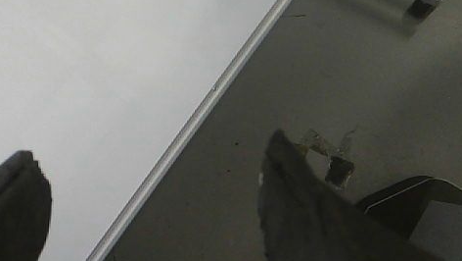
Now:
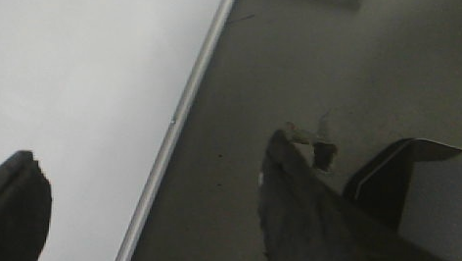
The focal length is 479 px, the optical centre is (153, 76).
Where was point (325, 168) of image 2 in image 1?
[337, 183]
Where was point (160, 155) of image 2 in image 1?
[186, 125]
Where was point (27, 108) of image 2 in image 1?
[74, 46]
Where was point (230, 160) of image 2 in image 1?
[244, 152]
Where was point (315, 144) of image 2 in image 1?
[333, 158]
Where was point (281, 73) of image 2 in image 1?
[317, 80]
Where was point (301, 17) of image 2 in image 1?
[352, 29]
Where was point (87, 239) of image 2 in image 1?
[99, 186]
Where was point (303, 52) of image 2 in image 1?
[345, 65]
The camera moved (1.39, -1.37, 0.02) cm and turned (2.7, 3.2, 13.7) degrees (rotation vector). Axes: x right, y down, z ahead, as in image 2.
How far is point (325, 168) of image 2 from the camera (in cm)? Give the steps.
In image 1: (337, 183)
Lens distortion: small
Without the rotation = (337, 183) rotated by (-2.7, -3.2, -13.7) degrees = (331, 161)
Disparity in y = 161 - 168 = -7 px, too small to triangulate
Depth by eye: about 110.3 cm
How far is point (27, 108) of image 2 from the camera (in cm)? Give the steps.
In image 1: (74, 46)
Lens distortion: small
Without the rotation = (74, 46) rotated by (-2.7, -3.2, -13.7) degrees = (44, 91)
Disparity in x = 44 - 27 = 17 px
Pixels from centre = 44 - 153 = -109 px
Depth = (focal length * move right - pixels from centre * move ahead) / disparity = (479 * 1.39 - (-109) * 0.02) / 17 = (665.81 - (-2.18)) / 17 = 667.99 / 17 = 39.3 cm
